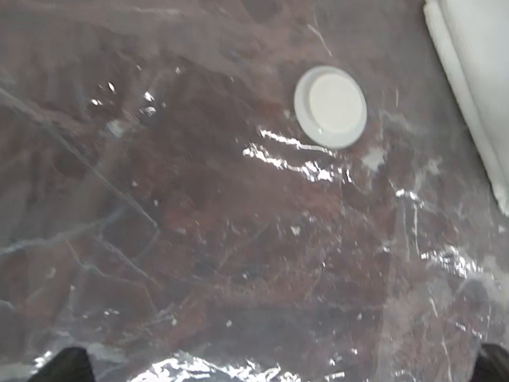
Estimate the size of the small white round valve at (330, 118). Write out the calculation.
Real size ≈ 5.4 cm
Edge pixels: (330, 66), (330, 148)
Size in pixels = 148 - 66 = 82 px
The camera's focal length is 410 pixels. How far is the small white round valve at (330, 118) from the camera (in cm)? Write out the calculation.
Depth = focal length * real size / size in pixels = 410 * 5.4 / 82 = 27.0 cm
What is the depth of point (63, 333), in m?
0.208
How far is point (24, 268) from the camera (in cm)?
20.9
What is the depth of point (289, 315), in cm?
24.7
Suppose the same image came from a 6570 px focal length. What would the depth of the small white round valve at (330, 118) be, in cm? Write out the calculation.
Depth = focal length * real size / size in pixels = 6570 * 5.4 / 82 = 432.7 cm
